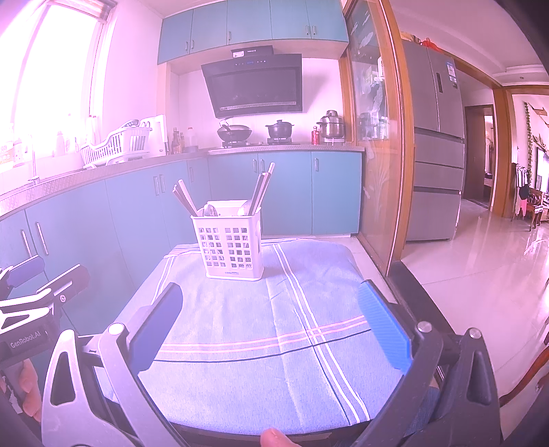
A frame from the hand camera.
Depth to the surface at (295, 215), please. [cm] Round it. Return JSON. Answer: {"result_cm": 178}
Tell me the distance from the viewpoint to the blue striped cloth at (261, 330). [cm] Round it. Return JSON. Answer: {"result_cm": 33}
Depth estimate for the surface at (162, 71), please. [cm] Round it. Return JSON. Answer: {"result_cm": 145}
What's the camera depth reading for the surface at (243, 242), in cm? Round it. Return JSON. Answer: {"result_cm": 44}
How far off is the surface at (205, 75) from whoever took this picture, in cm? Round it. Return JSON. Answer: {"result_cm": 153}
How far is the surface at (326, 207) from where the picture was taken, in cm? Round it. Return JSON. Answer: {"result_cm": 174}
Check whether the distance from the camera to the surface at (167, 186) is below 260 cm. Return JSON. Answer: {"result": true}
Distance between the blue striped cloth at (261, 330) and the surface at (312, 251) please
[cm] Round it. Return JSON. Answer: {"result_cm": 29}
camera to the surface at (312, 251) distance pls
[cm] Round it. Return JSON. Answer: {"result_cm": 57}
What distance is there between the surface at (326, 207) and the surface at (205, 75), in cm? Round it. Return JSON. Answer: {"result_cm": 165}
